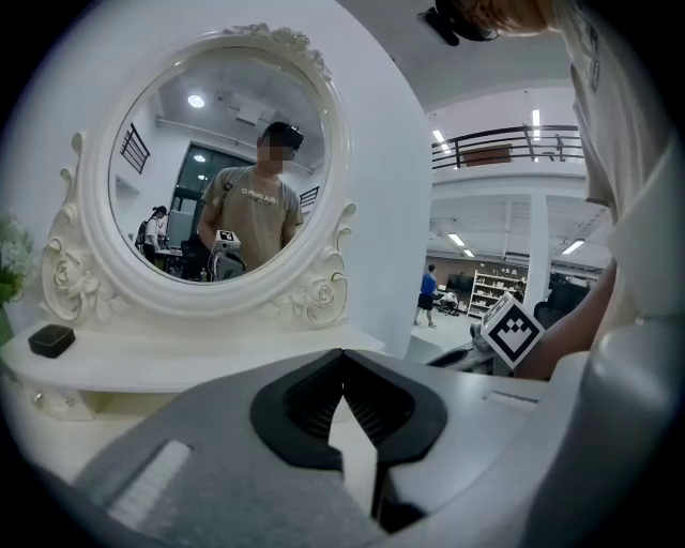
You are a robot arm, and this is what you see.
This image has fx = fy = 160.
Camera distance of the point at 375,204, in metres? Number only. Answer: 0.498
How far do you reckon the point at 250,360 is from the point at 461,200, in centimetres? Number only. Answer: 339.0
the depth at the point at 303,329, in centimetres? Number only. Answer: 37.0
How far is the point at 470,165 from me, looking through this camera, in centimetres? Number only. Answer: 215.9
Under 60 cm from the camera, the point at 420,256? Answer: No
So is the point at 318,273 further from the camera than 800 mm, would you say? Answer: No
